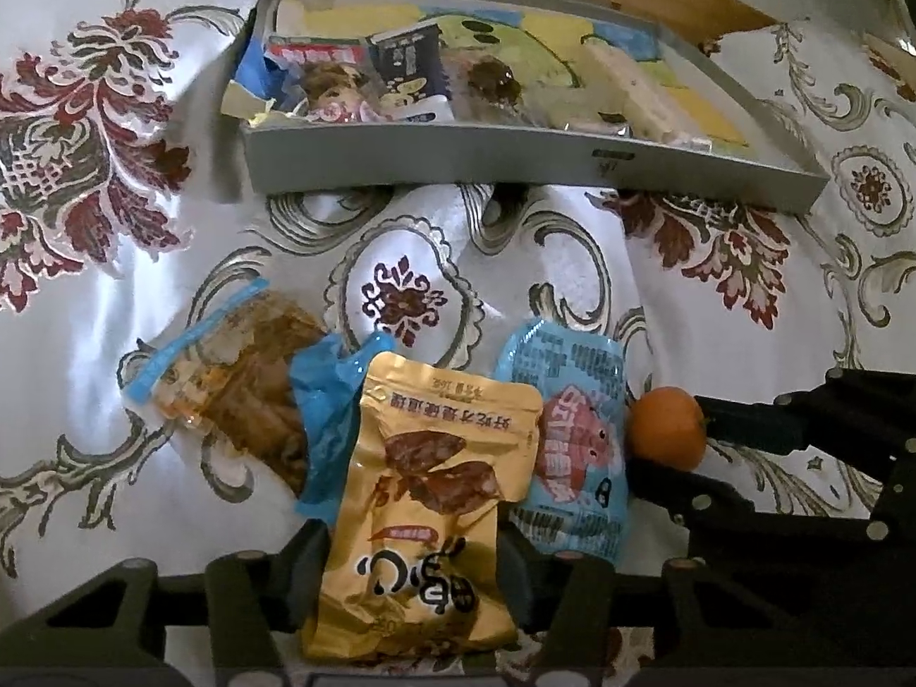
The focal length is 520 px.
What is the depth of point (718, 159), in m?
0.22
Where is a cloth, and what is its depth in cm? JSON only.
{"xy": [53, 354], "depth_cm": 15.5}
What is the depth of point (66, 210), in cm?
16.8
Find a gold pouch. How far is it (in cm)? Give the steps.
Location: (430, 516)
Endpoints: (400, 659), (467, 374)
Size in pixels = √((467 − 400)² + (659 − 374)²) = 293 px
True size ≈ 9.1 cm
Distance from the camera = focal length × true size ÷ size in pixels = 520 × 9.1 ÷ 293 = 16.2 cm
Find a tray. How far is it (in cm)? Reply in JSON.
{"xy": [511, 163], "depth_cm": 22.0}
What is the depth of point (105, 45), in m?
0.19
